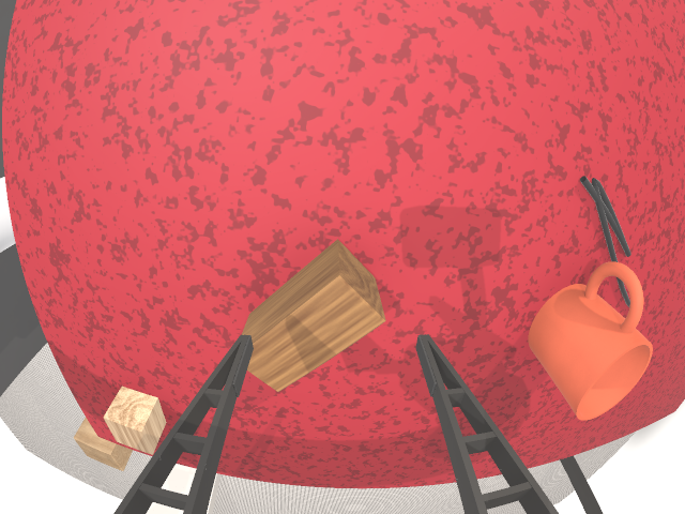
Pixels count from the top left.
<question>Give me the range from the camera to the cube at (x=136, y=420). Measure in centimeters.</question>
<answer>21 centimeters</answer>
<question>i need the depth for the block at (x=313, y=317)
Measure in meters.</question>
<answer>0.14 meters</answer>
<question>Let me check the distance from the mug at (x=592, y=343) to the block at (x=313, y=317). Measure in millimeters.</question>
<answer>177 millimeters</answer>
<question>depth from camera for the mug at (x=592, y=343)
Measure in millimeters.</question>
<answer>151 millimeters</answer>
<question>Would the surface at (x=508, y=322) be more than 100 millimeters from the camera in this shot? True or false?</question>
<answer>true</answer>
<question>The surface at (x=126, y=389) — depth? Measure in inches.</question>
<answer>9 inches</answer>
